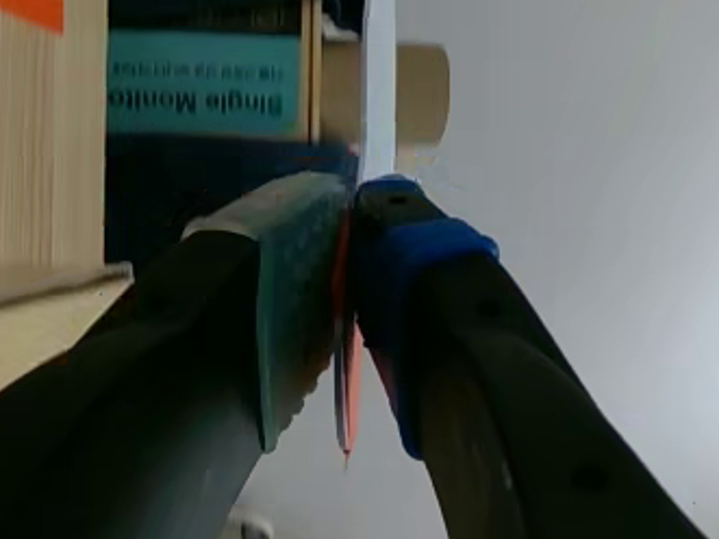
the point at [694, 292] z-depth: 1.3 m
farthest of the point at [64, 183] and the point at [357, 457]: The point at [357, 457]
camera-to-point at [635, 135] distance: 1.1 m
estimated depth of the point at [500, 24]: 1.0 m
direct distance the point at [670, 455]–the point at [694, 292]: 0.6 m
